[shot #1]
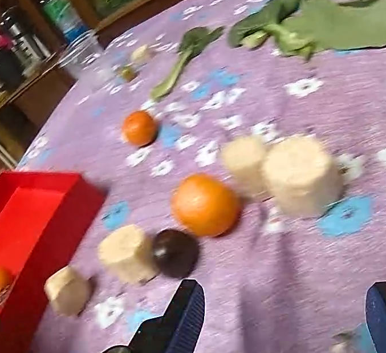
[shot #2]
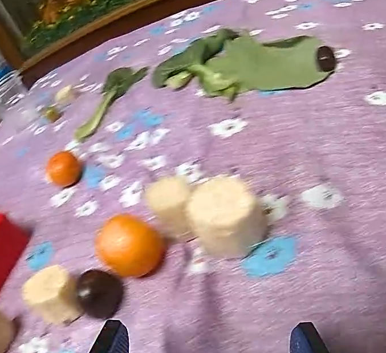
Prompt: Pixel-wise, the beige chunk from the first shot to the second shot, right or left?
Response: Left.

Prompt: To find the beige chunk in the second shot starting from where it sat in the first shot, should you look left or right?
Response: Left.

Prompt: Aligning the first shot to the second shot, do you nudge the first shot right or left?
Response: Left.

